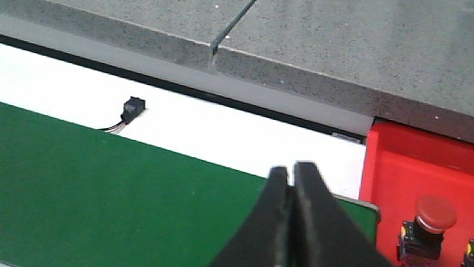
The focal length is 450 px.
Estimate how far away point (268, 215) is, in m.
0.087
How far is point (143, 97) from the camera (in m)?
0.612
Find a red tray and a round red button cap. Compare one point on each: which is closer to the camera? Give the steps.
Red tray: at (411, 164), depth ≈ 58.4 cm
Round red button cap: at (435, 210), depth ≈ 41.8 cm
Compare the depths: 41.8 < 58.4
Closer to the camera: round red button cap
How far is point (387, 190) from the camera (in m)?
0.535
